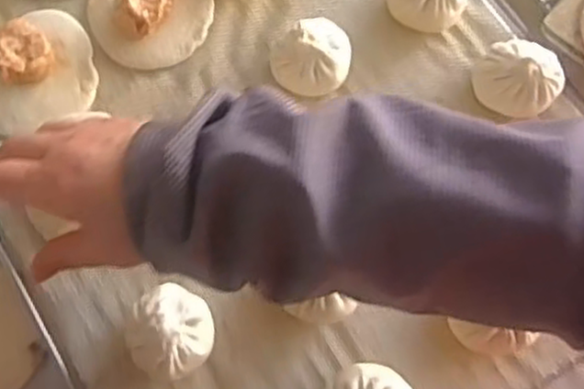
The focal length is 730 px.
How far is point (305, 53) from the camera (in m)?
0.496
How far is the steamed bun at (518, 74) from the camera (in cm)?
50.9
